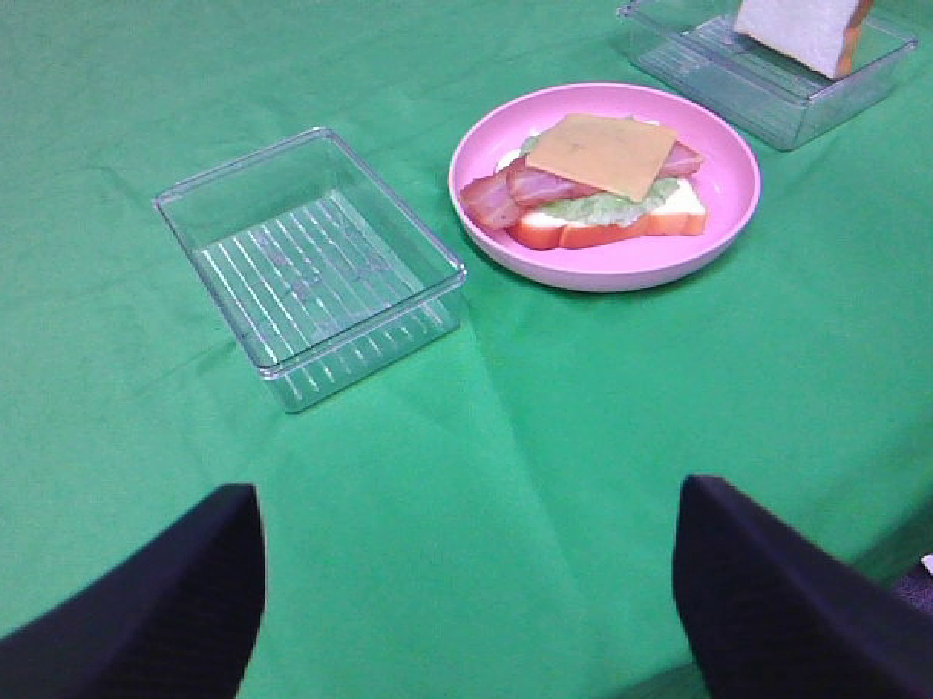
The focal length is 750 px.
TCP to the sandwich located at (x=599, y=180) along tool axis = 16.1 inches
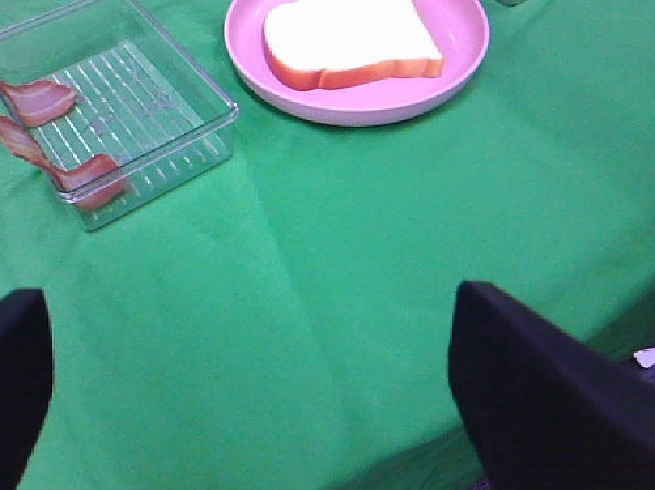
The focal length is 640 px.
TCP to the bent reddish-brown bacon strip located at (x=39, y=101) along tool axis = 16.1 inches
